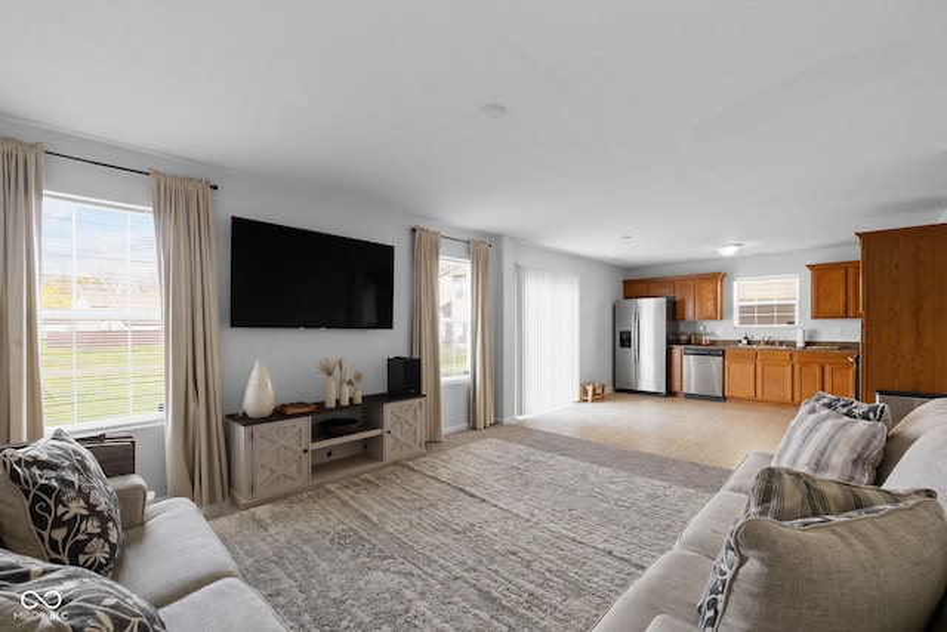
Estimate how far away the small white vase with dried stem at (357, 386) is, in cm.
391.8
